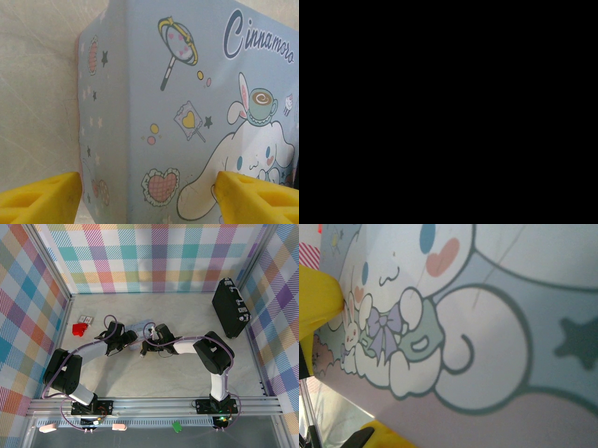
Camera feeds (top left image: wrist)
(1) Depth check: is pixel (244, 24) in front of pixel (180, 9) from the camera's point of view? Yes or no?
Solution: No.
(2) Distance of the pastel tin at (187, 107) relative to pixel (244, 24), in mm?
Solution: About 58 mm.
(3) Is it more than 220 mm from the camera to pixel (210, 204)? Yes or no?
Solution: No.
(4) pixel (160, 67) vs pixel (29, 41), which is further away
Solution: Pixel (29, 41).
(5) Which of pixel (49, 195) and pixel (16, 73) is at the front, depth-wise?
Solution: Pixel (49, 195).
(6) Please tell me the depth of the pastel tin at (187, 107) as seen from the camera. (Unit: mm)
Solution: About 81 mm.
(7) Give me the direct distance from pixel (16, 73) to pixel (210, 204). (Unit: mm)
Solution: About 128 mm.
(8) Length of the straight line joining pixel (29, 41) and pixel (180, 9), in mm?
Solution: About 85 mm.
